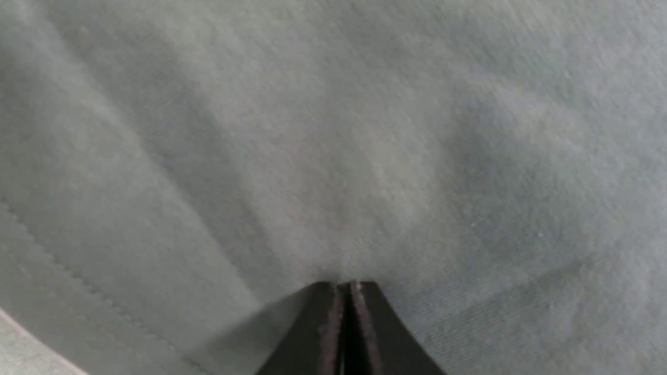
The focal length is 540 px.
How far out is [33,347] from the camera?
0.362 feet

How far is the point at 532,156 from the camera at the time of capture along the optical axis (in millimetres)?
103

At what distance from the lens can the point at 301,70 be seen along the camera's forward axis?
0.09 metres

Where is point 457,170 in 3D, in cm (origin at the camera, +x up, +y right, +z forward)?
(0.3, 2.4, 10.3)

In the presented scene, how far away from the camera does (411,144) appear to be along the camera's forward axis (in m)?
0.10

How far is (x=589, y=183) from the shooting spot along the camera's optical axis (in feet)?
0.35

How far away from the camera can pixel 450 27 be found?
0.301 ft

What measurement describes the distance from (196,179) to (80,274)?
0.03 meters

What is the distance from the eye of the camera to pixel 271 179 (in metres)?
0.10

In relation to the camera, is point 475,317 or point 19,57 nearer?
point 19,57

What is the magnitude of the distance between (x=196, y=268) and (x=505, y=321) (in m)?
0.07

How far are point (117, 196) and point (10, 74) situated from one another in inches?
1.04

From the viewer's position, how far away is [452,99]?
0.10 metres

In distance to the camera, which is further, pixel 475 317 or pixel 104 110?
pixel 475 317

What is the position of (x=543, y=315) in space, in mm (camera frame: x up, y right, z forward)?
(-28, 45, 116)

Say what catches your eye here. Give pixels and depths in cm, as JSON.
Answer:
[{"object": "stitched hem", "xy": [71, 275], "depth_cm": 10.5}]

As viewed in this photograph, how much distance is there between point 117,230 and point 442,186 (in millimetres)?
62
